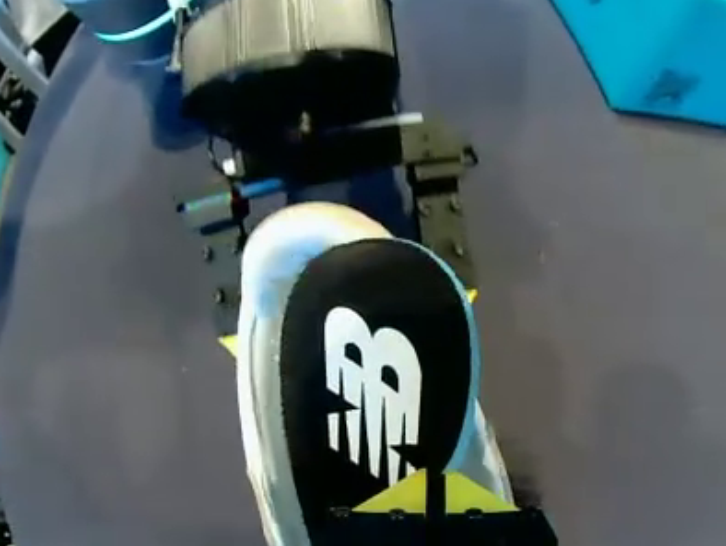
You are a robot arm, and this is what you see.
Am I right that the spot at [483, 72] is closer to the camera than the spot at [675, 399], or not?

no

From the spot at [461, 261], how far is the spot at [701, 189]? Tell me briefly.

About 23.4 centimetres.

How far from the camera would you say the spot at [513, 284] is? Tell me briefly.

About 21.4 centimetres from the camera.

depth from camera for the spot at [389, 45]
Tell me briefly.

Its depth is about 9.5 centimetres.

Find the distance between the spot at [461, 261] and the camera. Tell me briefly.

16.5 centimetres from the camera.

